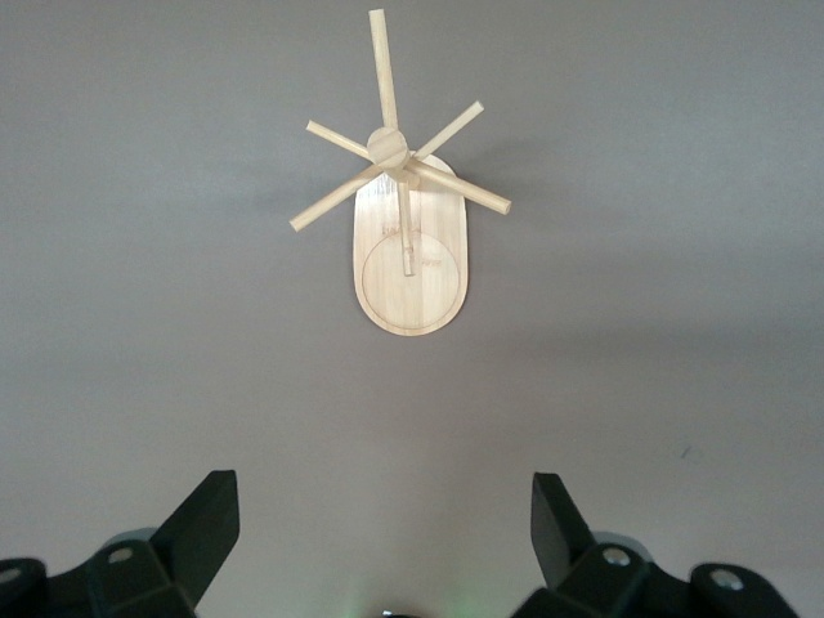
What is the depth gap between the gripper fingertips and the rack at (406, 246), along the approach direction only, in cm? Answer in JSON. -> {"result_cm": 27.9}
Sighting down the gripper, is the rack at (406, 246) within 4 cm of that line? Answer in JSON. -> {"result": false}
